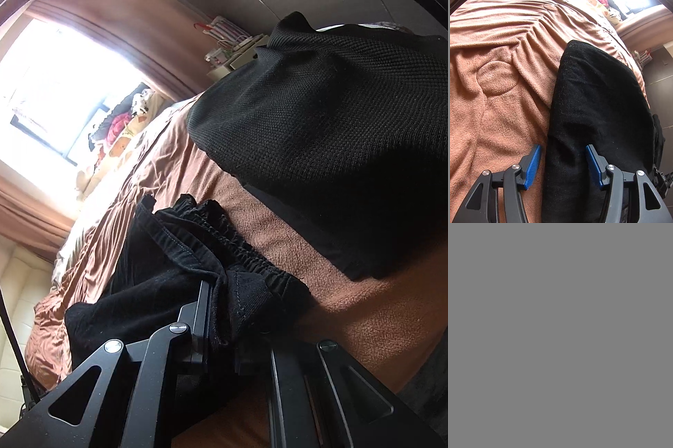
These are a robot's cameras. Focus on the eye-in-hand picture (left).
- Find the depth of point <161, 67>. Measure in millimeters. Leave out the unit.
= 1250
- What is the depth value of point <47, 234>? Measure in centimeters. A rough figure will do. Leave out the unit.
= 147
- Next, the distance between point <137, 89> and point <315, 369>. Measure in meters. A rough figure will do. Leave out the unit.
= 2.00
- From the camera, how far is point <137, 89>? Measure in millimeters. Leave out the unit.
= 1486
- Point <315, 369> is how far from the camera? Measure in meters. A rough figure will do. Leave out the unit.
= 0.06
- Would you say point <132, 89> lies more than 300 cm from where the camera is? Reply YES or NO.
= NO
